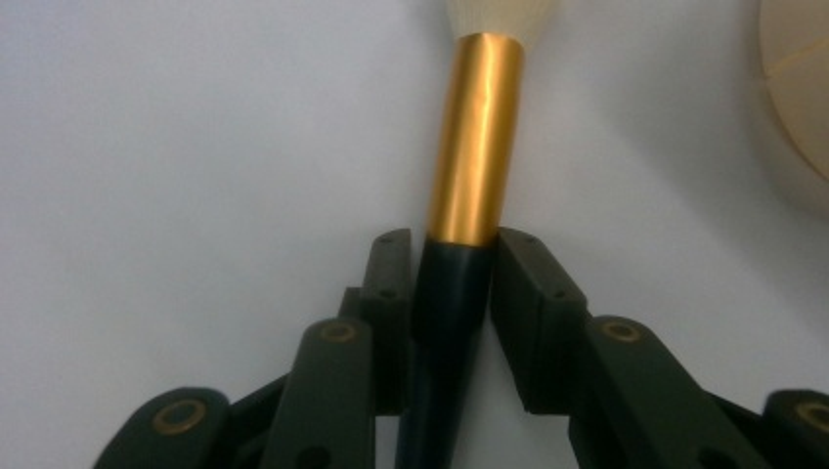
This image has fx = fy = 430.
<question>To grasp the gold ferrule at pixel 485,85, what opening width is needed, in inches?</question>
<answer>About 0.5 in.</answer>
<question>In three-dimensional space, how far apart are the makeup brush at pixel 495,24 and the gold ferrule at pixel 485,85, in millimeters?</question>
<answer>About 12 mm.</answer>
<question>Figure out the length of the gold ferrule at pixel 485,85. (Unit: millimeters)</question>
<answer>About 39 mm.</answer>
